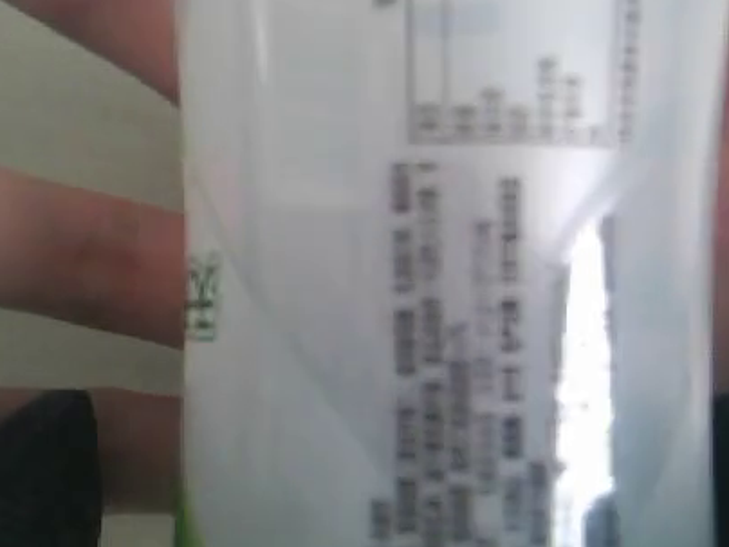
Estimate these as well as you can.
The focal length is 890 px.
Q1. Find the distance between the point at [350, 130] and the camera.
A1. 7.3 cm

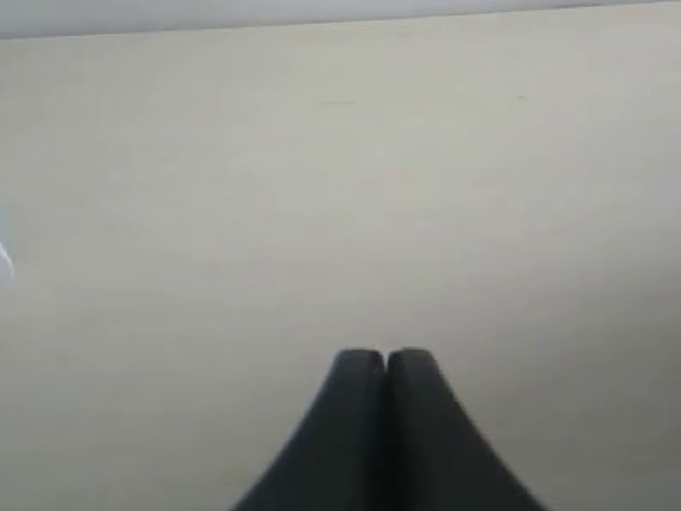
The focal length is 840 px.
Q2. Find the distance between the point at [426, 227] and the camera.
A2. 44.9 cm

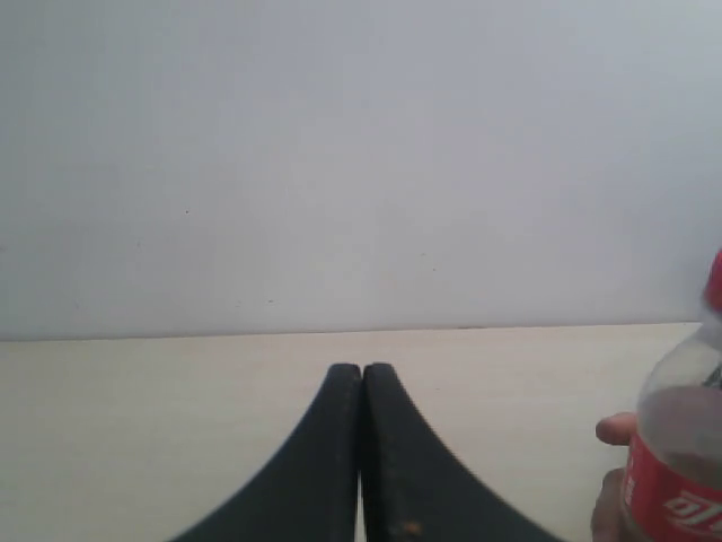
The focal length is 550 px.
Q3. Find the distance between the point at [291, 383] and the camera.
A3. 60.1 cm

